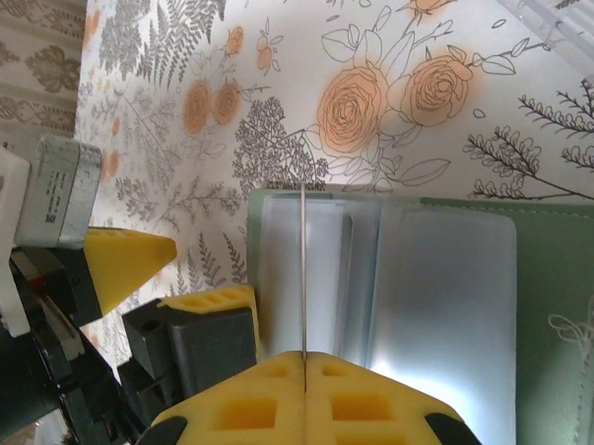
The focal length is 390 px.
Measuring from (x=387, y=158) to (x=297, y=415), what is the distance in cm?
11.6

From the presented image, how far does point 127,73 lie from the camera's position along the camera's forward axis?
1.281ft

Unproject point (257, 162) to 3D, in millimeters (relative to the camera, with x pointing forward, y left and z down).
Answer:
(221, 23, -34)

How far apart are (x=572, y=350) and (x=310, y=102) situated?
5.76 inches

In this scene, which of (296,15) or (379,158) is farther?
(296,15)

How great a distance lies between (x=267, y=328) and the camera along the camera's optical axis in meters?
0.190

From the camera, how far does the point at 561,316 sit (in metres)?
0.105

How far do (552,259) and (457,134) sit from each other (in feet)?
0.175

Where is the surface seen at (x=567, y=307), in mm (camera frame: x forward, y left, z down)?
(104, -75, 24)

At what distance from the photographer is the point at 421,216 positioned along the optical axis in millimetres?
109

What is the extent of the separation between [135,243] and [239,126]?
0.327ft

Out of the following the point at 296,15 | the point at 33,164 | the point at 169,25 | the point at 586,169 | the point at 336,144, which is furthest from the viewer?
the point at 169,25

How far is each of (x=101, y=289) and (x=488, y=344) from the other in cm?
21.7

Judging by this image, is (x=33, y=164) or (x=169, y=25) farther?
(x=169, y=25)

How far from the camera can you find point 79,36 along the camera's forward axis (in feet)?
1.934

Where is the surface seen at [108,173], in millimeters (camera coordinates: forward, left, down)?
(416, 204, -53)

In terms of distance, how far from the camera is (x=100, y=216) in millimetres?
428

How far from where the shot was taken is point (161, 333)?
5.60 inches

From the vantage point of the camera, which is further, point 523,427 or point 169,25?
point 169,25

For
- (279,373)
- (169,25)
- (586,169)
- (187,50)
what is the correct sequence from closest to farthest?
1. (279,373)
2. (586,169)
3. (187,50)
4. (169,25)

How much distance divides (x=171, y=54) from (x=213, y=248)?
17.4 centimetres

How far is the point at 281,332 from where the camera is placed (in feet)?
0.594

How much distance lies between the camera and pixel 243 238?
0.227 metres
